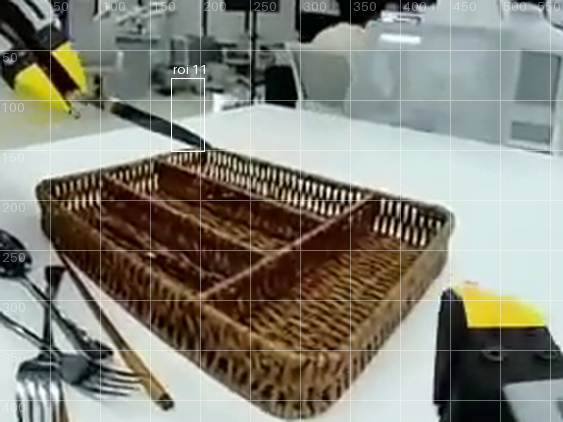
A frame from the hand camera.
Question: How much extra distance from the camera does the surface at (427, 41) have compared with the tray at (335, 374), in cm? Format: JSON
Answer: {"value_cm": 76.0}

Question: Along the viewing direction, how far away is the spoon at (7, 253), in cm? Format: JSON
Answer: {"value_cm": 33.1}

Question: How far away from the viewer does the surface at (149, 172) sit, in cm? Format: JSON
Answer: {"value_cm": 51.5}

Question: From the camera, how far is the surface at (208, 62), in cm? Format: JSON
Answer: {"value_cm": 528.5}

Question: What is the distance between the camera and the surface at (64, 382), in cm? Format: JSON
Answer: {"value_cm": 23.9}

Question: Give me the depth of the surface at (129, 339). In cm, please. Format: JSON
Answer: {"value_cm": 29.6}

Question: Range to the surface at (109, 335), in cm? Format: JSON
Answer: {"value_cm": 29.2}

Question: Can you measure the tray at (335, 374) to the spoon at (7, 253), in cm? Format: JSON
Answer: {"value_cm": 29.2}

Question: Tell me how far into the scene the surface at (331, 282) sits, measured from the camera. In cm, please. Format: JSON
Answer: {"value_cm": 37.1}

